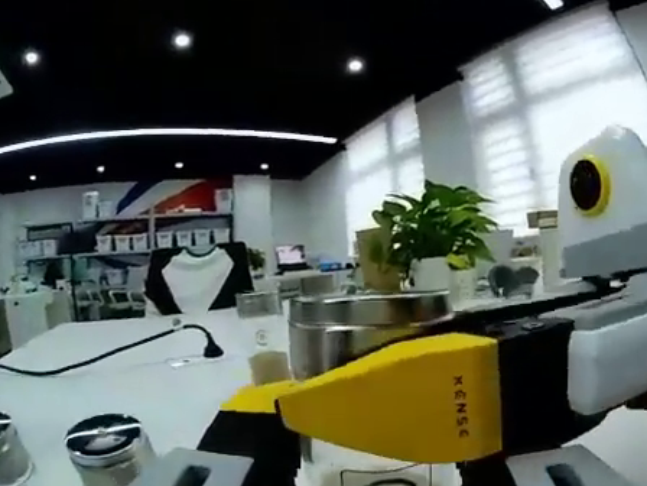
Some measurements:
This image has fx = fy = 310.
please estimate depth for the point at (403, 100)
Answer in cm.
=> 326.0 centimetres
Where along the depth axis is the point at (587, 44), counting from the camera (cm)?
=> 126.0 centimetres
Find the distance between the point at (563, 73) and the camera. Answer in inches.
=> 60.0 inches
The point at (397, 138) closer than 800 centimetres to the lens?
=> yes
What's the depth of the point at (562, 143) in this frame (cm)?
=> 166.8 centimetres
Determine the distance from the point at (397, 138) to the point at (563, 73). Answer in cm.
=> 209.7 centimetres
